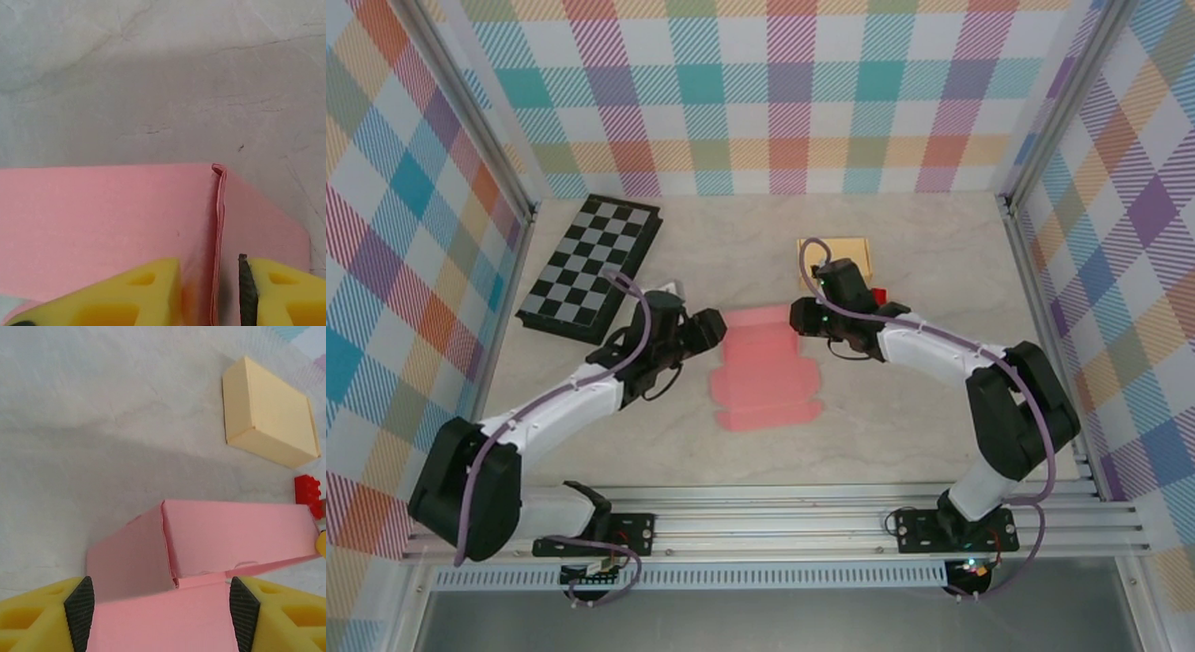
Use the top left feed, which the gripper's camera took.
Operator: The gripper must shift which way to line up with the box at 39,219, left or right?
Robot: Left.
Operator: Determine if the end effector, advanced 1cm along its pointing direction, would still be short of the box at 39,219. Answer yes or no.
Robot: Yes.
